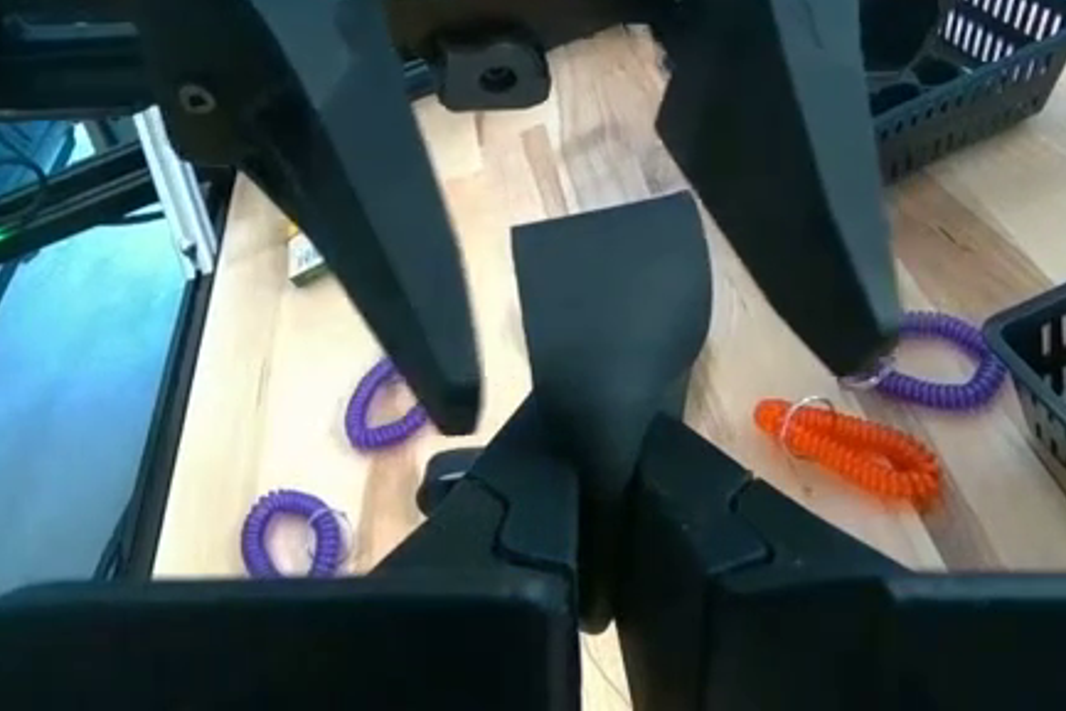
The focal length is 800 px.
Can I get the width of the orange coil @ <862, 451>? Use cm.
2.2 centimeters

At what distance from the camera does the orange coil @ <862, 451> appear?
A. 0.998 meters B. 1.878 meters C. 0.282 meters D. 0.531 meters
C. 0.282 meters

